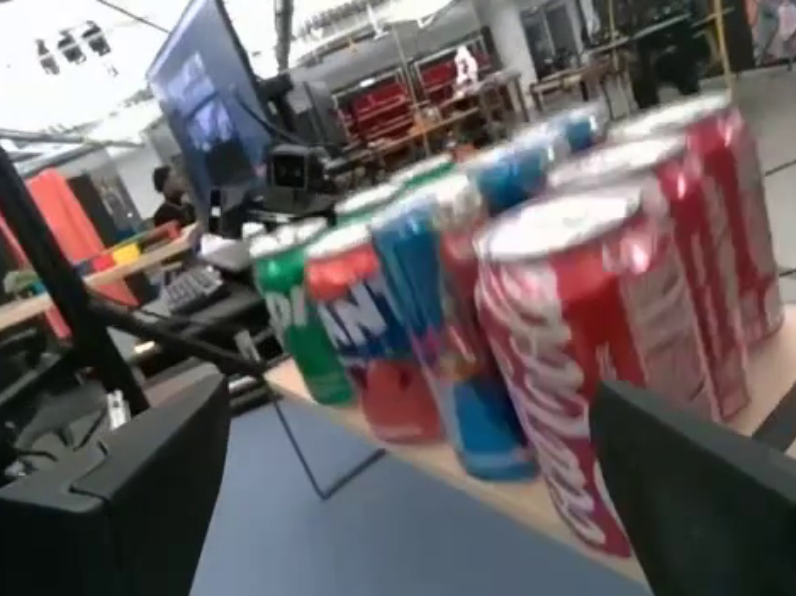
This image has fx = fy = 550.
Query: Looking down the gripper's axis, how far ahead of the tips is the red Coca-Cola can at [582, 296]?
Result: Approximately 9.9cm
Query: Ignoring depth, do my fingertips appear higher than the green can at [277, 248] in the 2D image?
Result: No
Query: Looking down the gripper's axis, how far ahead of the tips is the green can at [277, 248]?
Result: Approximately 39.5cm
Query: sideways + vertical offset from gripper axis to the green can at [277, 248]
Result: Left 9.0cm, down 7.1cm
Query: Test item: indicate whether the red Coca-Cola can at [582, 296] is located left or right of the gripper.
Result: Right
